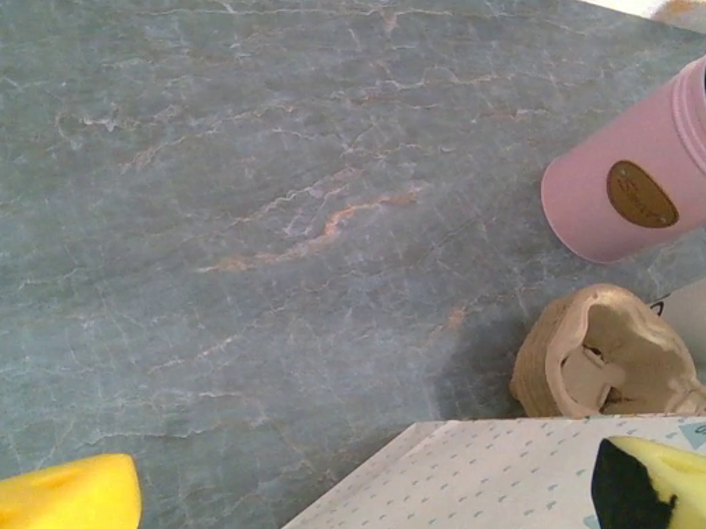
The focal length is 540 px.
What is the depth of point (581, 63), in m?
0.529
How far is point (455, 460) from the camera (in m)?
0.242
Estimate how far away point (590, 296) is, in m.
0.347
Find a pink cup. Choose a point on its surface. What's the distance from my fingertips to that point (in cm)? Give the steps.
Where the fingertips would meet: at (363, 465), depth ≈ 9.4 cm
Pink cup: at (658, 173), depth ≈ 35.4 cm
Forward = object depth - fingertip depth = 35.4 - 9.4 = 26.0 cm
Right of the fingertips ≈ 19.9 cm
Down from the fingertips ≈ -9.7 cm
Straight-line distance = √(forward² + right² + down²) = √(26.0² + 19.9² + (-9.7)²) = 34.1 cm
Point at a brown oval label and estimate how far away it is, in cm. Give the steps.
Position in the image: (638, 198)
Opposite edges: (610, 170), (667, 227)
Size in the image = √((667 - 610)² + (227 - 170)²) = 81 px
Real size ≈ 5.6 cm
Depth = focal length · real size / size in the image = 540 · 5.6 / 81 = 37.3 cm
